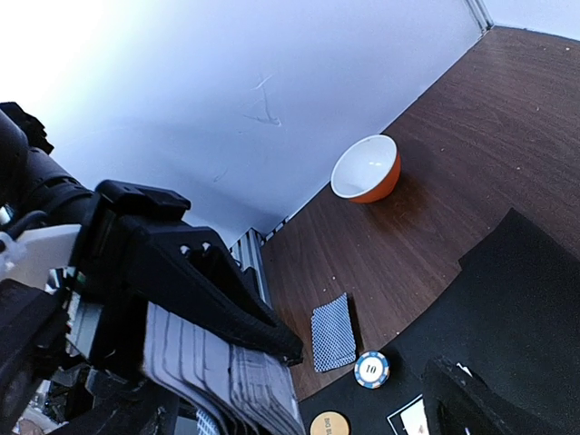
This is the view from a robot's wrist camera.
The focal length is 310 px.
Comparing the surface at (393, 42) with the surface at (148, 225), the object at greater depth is the surface at (393, 42).
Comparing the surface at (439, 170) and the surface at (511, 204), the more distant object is the surface at (439, 170).
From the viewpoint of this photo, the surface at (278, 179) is 64.5 cm away.
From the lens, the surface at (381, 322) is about 34.6 cm away.
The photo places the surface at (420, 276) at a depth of 34.3 cm.
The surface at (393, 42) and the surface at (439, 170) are 30.0 cm apart.
